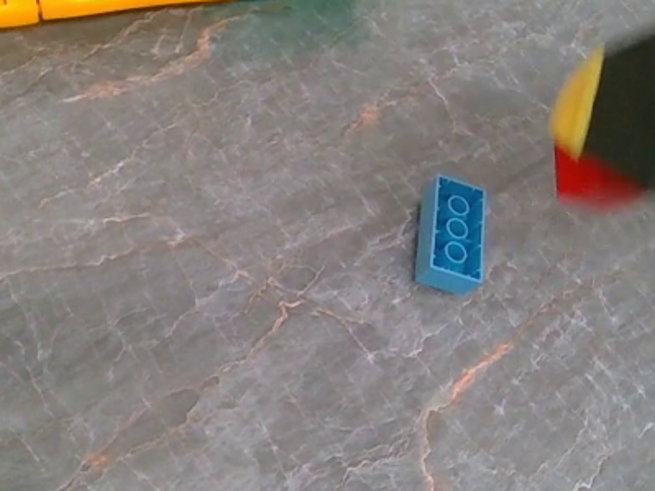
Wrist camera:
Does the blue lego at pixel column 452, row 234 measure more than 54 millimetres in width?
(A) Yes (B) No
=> (B)
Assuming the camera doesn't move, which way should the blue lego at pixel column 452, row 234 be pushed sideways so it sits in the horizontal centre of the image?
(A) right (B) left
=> (B)
